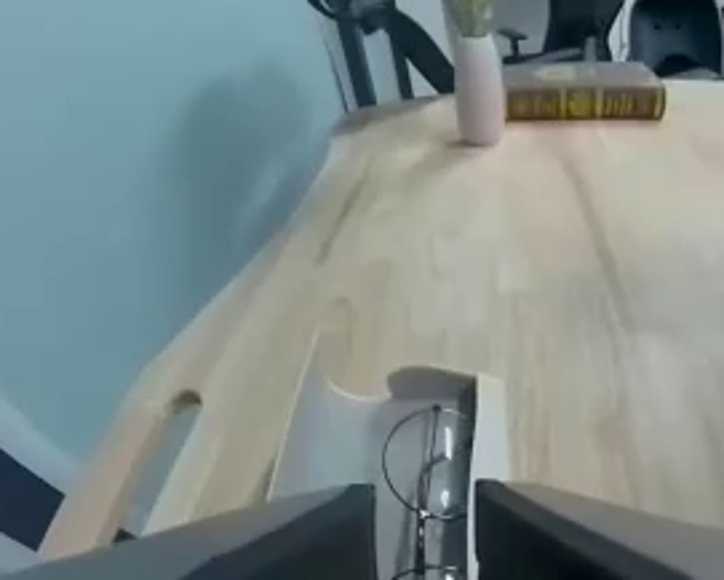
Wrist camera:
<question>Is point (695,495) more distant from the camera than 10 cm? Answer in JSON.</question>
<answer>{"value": true}</answer>
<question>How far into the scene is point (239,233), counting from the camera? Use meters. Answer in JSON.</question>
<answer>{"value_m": 0.928}</answer>
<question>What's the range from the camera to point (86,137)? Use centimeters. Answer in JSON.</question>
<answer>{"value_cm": 56.0}</answer>
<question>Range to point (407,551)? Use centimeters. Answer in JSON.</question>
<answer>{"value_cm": 15.0}</answer>
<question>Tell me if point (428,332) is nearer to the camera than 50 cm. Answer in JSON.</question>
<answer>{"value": true}</answer>
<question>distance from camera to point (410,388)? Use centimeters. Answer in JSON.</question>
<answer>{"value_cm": 20.9}</answer>
